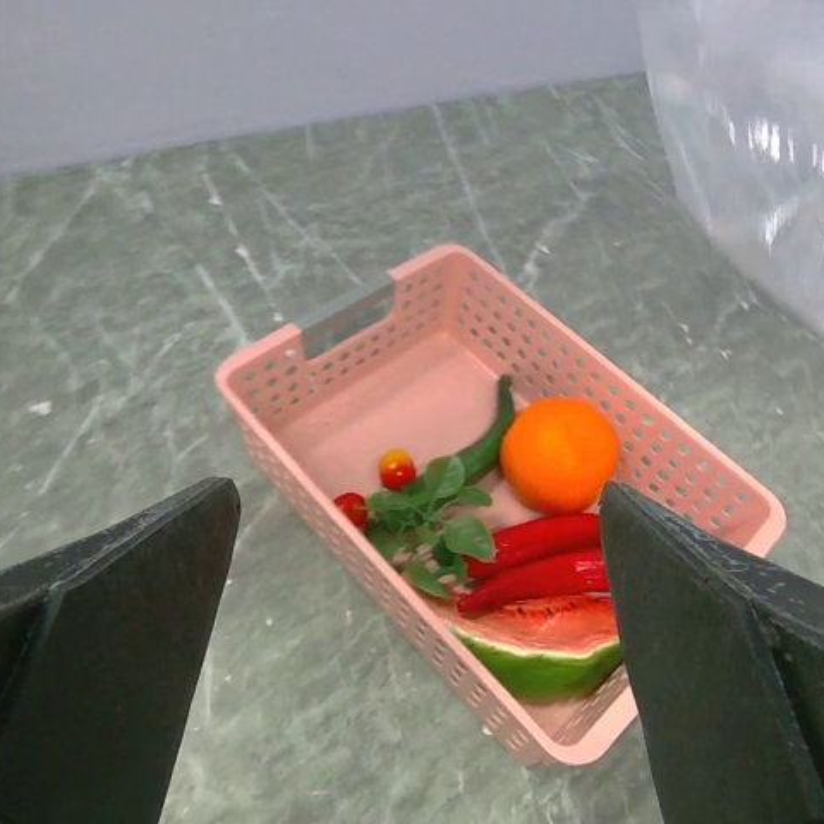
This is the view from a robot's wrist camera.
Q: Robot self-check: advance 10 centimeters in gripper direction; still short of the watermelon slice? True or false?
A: False
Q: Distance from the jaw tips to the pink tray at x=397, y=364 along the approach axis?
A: 28.3 centimeters
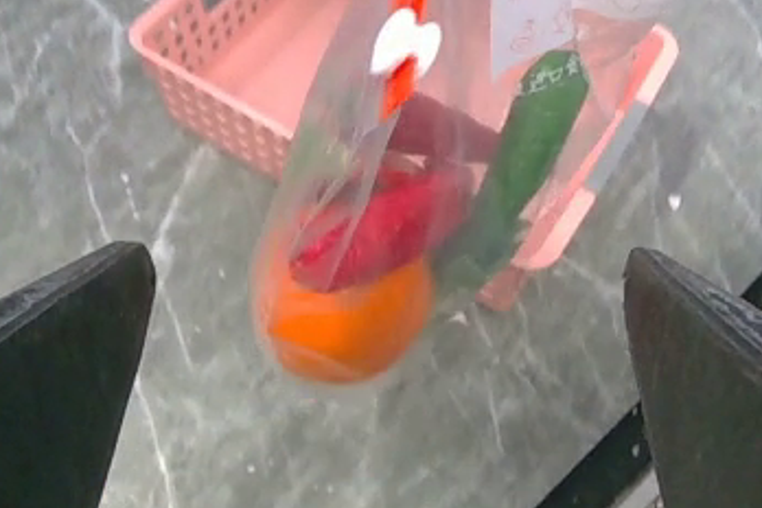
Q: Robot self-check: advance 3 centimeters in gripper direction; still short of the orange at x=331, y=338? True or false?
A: True
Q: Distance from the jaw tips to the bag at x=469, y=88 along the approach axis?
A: 12.4 centimeters
